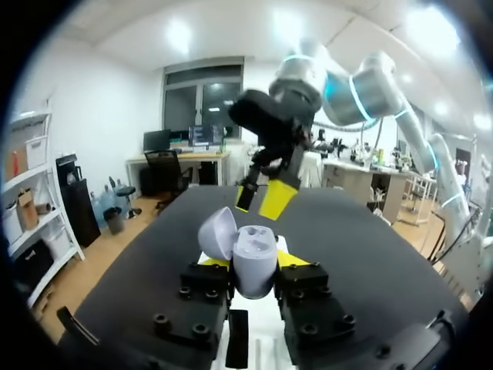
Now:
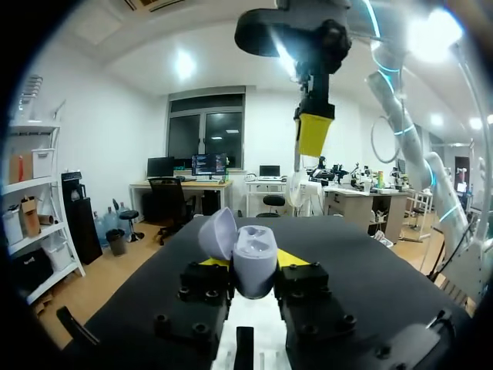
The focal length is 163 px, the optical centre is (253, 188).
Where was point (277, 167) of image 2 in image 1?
hidden
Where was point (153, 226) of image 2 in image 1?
[151, 200]
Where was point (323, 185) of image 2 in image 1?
[323, 157]
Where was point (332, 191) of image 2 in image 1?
[331, 164]
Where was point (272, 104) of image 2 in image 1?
[271, 75]
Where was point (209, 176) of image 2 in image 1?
[206, 146]
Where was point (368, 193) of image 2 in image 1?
[368, 169]
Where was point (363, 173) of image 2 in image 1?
[364, 149]
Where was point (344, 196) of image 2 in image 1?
[344, 170]
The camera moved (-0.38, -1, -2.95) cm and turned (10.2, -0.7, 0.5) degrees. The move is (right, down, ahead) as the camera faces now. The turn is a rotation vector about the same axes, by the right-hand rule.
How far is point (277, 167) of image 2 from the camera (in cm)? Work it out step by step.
Match in image 1: hidden, so can't triangulate
Estimated depth ≈ 245.3 cm
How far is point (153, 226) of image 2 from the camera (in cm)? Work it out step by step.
Match in image 1: (151, 200)
Lens distortion: too large to triangulate
Estimated depth ≈ 226.7 cm
